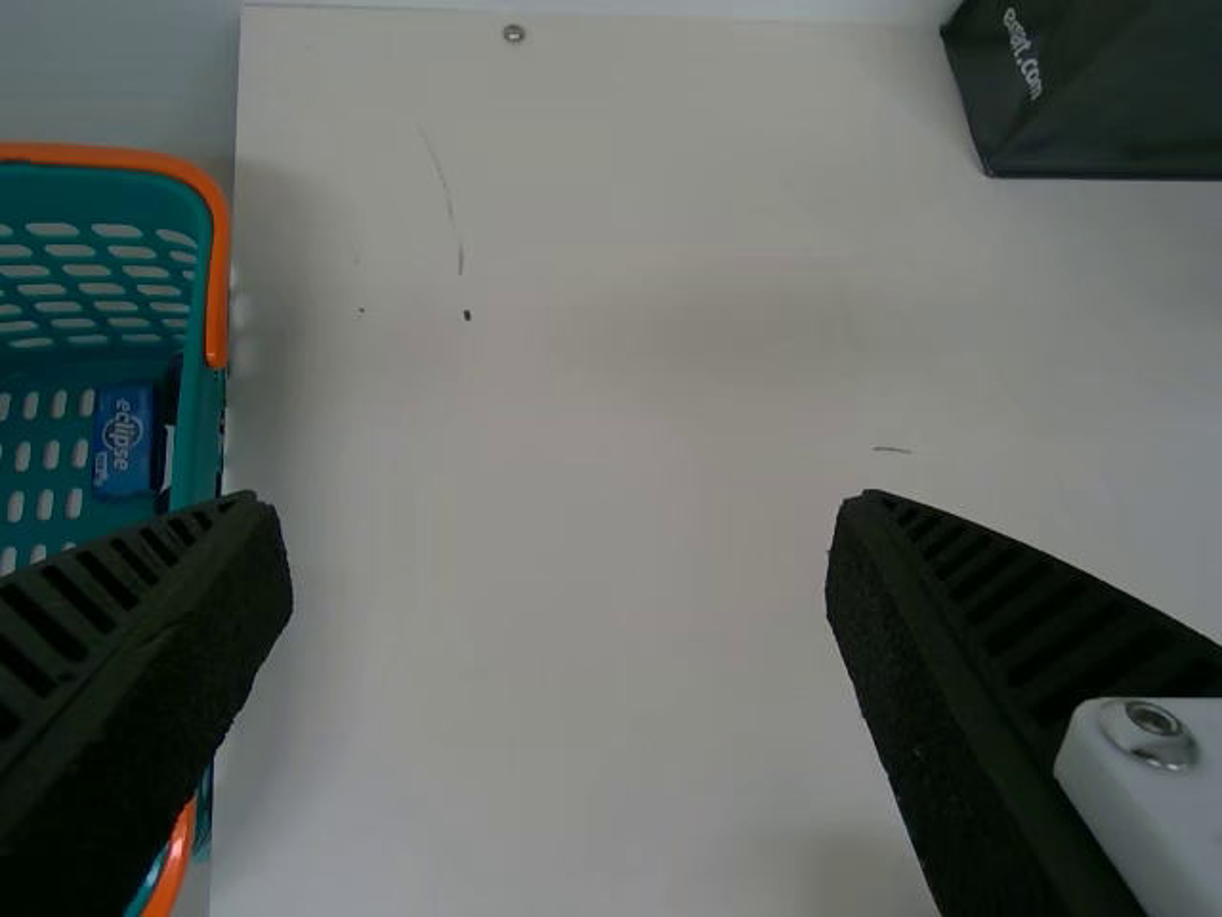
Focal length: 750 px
Prompt: 70 mm wide hole, the small blue packet pass or not
(yes/no)
Response: yes

Prompt: Which of the two, the small blue packet or the basket, is further from the camera?
Response: small blue packet

Prompt: How far are the small blue packet at pixel (125,428) and the basket at pixel (111,234) from each other in mm? Digits only.
Response: 135

